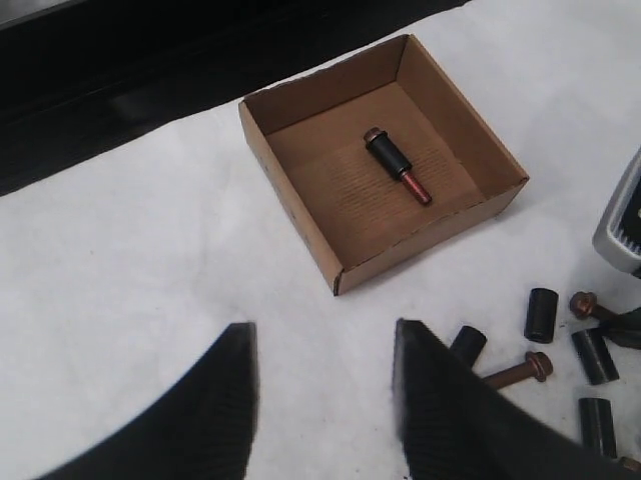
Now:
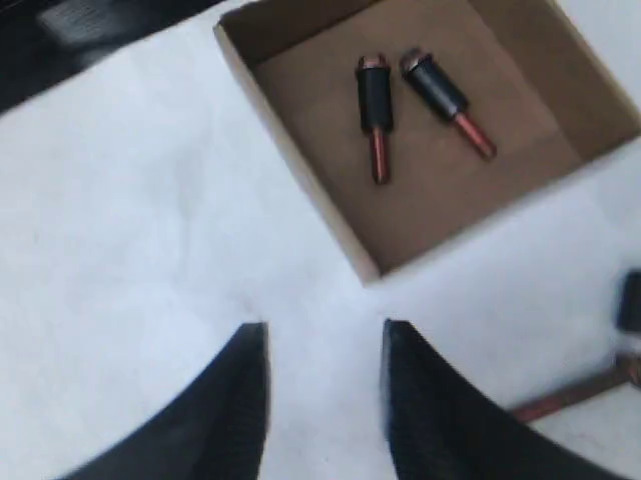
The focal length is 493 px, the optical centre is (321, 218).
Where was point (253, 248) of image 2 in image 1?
[252, 262]
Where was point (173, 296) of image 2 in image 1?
[188, 294]
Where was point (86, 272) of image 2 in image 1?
[123, 273]
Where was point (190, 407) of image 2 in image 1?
on the gripper
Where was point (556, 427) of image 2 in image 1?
hidden
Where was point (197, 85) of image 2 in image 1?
[221, 150]
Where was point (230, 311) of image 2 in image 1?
[230, 307]
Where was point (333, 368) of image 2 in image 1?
[306, 353]
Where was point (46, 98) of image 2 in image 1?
[110, 153]
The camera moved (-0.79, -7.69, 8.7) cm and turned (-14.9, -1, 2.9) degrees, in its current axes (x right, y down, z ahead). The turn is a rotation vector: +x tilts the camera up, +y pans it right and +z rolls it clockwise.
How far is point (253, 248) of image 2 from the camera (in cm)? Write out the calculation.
Same point in image 1: (252, 262)
Lens distortion: small
With the camera's turn undone = (252, 262) rotated by (14.9, 1, -2.9) degrees = (259, 136)
Shift in y = 136 - 248 = -112 px
Pixels from centre = 136 - 218 = -82 px
Depth = (focal length * move down - pixels from centre * move ahead) / shift = (493 * (-7.69) - (-82) * 8.7) / (-112) = (-3791.17 - (-713.4)) / (-112) = -3077.77 / (-112) = 27.5 cm
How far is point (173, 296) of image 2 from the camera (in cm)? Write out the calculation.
Same point in image 1: (188, 294)
Lens distortion: small
With the camera's turn undone = (188, 294) rotated by (14.9, 1, -2.9) degrees = (199, 171)
Shift in y = 171 - 296 = -125 px
Pixels from centre = 171 - 218 = -47 px
Depth = (focal length * move down - pixels from centre * move ahead) / shift = (493 * (-7.69) - (-47) * 8.7) / (-125) = (-3791.17 - (-408.9)) / (-125) = -3382.27 / (-125) = 27.1 cm
